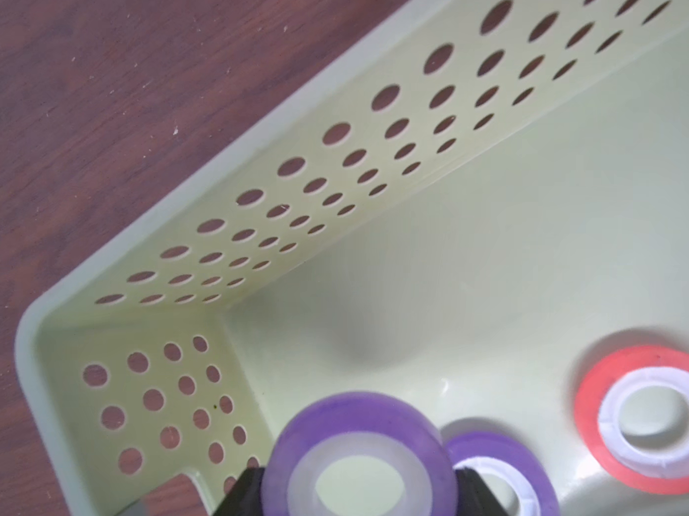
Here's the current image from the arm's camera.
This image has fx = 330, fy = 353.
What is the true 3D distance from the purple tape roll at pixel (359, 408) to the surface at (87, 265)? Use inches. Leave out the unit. 3.3
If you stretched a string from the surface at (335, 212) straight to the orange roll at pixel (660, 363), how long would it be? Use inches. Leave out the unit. 5.3
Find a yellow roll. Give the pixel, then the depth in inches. not in view
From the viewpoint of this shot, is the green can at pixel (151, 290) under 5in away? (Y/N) no green can in this image
